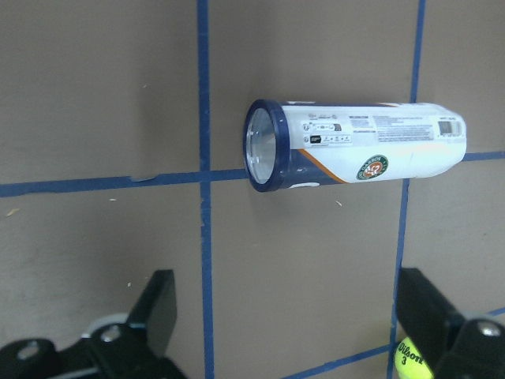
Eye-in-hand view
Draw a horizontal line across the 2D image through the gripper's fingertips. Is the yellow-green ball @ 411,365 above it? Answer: no
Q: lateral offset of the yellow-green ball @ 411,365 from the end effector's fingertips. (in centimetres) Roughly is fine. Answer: 16 right
